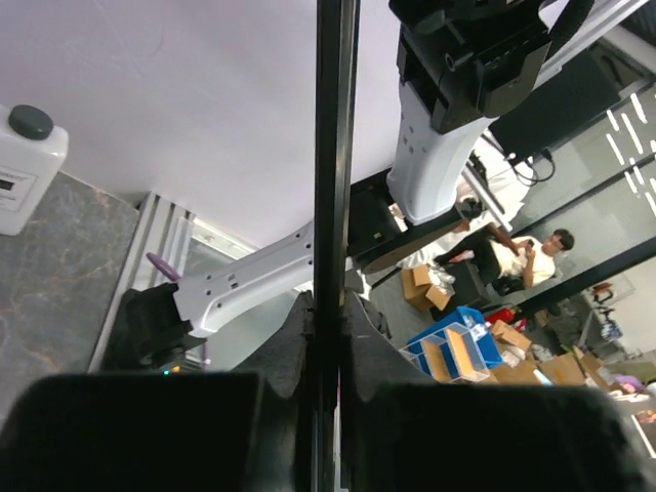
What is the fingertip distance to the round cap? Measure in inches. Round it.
16 in
